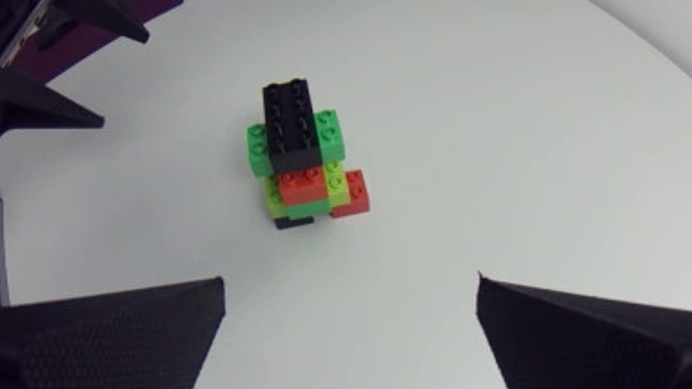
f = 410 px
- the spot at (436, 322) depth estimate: 11.5 in
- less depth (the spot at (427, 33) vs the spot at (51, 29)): the spot at (427, 33)
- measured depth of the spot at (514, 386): 3.4 in
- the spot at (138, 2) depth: 23.7 in
